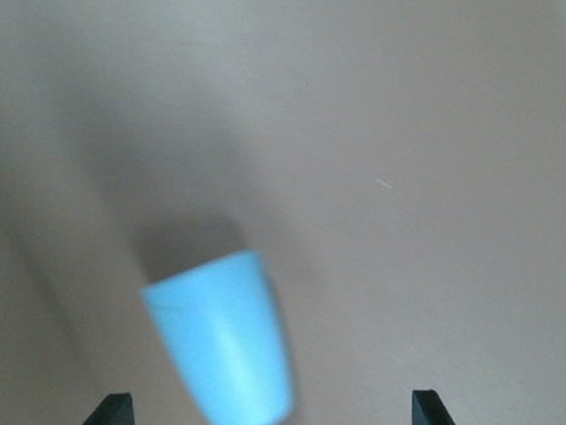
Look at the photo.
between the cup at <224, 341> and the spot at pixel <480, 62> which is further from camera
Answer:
The spot at pixel <480, 62>
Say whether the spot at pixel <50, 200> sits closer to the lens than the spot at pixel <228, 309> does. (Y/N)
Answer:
N
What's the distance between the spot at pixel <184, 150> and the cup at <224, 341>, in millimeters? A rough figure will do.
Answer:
About 146 mm
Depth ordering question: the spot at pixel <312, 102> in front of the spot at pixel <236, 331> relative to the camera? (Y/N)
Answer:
N
